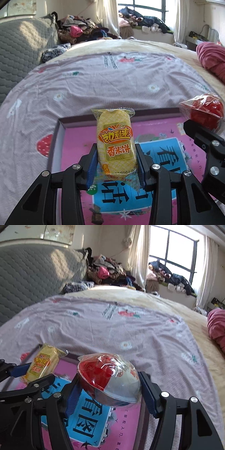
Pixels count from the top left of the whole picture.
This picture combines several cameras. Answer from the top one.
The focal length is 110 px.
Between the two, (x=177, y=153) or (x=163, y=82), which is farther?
(x=163, y=82)

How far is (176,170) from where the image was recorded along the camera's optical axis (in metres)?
0.141

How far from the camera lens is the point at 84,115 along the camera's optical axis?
0.202m

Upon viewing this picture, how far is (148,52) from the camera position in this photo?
1.912 ft

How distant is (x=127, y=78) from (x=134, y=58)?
0.758 feet

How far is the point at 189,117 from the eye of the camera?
0.093 meters

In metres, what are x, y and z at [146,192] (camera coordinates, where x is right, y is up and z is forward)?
(0.052, -0.122, 0.124)

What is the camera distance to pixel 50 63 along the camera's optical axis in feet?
1.728

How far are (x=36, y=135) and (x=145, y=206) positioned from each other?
26.1cm

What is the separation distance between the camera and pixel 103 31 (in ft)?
4.341

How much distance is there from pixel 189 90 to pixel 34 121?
47.4 centimetres

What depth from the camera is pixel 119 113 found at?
126 millimetres

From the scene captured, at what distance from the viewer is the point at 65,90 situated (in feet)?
0.979

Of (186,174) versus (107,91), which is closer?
(186,174)

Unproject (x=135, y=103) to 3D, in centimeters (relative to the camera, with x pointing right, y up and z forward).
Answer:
(5.4, 2.1, 24.3)

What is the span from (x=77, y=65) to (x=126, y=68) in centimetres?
21.9

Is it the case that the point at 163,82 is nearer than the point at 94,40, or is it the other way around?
the point at 163,82
